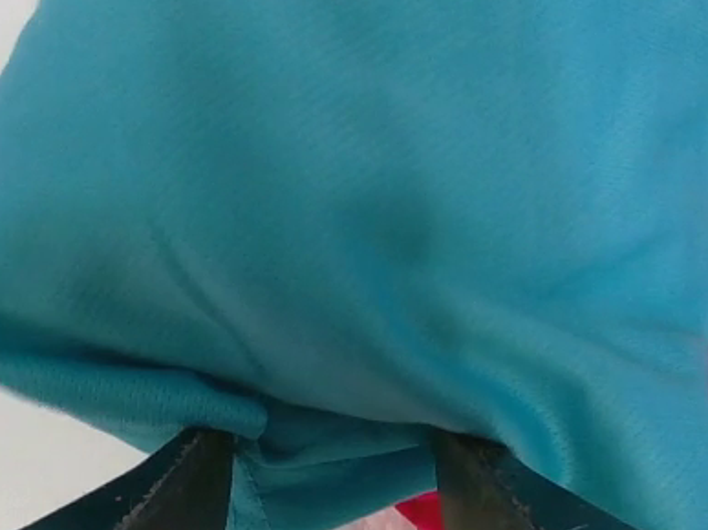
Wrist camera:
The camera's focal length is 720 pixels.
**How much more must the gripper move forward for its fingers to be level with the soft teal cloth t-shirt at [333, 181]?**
0.6 centimetres.

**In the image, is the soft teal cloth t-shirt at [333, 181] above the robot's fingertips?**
Yes.

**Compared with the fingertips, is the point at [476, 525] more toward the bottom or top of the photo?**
Bottom.

